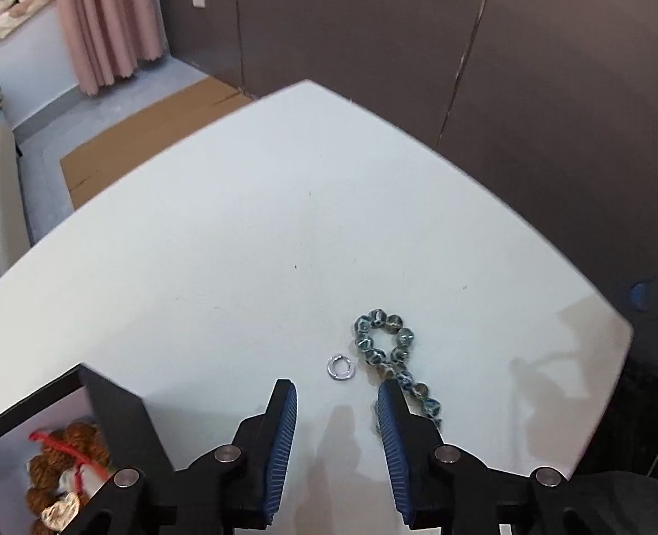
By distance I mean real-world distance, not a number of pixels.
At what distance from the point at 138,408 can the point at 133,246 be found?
10.8cm

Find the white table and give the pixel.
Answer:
(249, 225)

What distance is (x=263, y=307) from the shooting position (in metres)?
0.180

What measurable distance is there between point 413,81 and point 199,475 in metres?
0.699

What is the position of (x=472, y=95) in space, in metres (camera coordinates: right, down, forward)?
(0.249, -0.311, 0.515)

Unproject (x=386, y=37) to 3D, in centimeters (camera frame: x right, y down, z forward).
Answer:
(11.0, -46.1, 56.4)

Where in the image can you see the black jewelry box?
[110,403]

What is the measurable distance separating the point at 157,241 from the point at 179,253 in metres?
0.020

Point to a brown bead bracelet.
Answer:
[72, 447]

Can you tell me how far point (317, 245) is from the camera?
20.3 cm

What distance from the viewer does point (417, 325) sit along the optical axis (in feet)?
0.583

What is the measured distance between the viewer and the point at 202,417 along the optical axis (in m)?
0.146

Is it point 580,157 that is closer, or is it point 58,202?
point 580,157

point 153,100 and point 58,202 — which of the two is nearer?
point 58,202

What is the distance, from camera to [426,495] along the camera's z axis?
6.3 centimetres

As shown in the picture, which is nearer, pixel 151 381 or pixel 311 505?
pixel 311 505

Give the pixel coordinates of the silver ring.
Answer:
(339, 366)

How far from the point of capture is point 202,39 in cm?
103.3

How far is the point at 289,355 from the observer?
6.57 inches

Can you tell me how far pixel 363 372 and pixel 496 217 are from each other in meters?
0.148

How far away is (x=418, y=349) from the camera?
6.69 inches

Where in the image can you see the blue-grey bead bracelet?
[387, 353]
